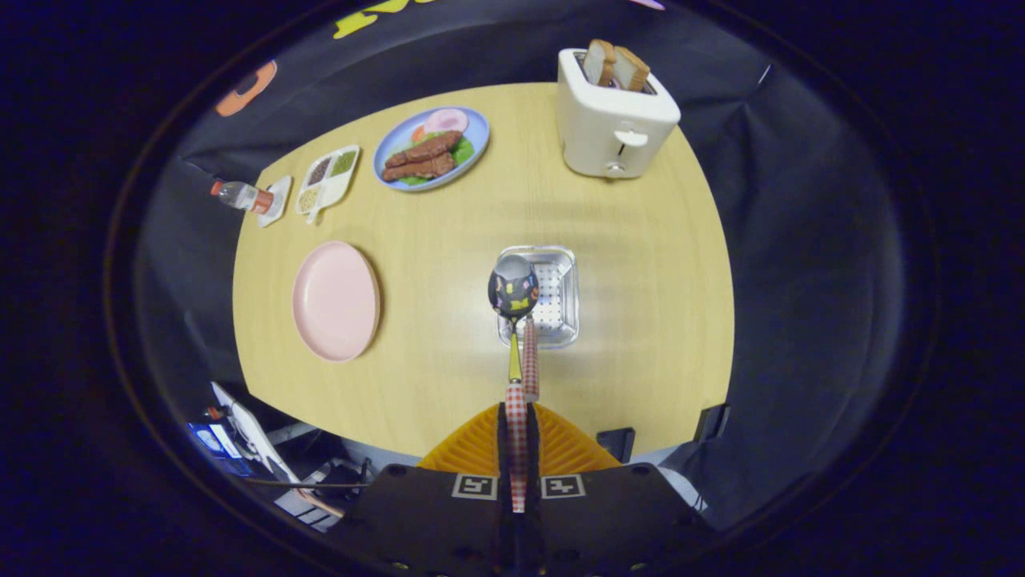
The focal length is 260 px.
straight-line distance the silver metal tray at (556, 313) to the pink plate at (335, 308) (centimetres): 34.5
